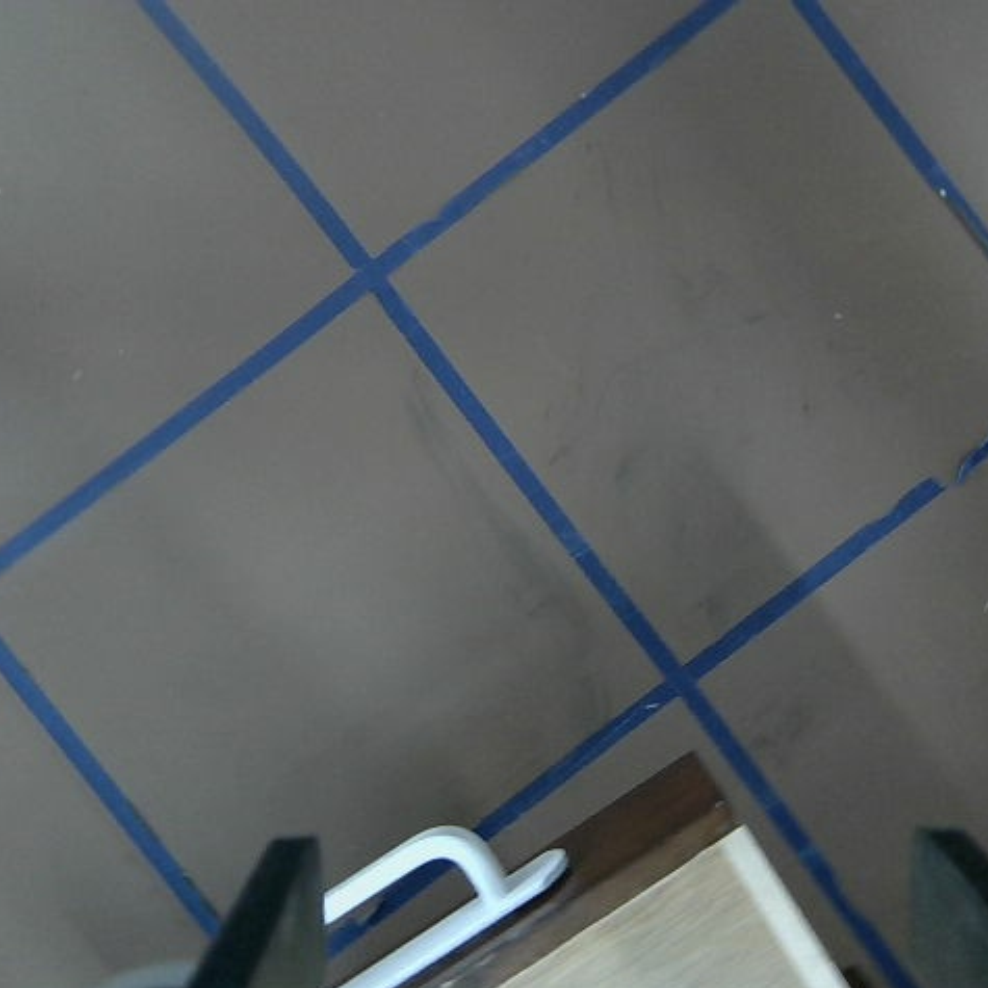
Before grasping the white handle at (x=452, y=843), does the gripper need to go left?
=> Yep
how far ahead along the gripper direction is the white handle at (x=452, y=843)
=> Approximately 147 millimeters
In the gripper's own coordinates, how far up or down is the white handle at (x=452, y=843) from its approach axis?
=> 67 millimeters down
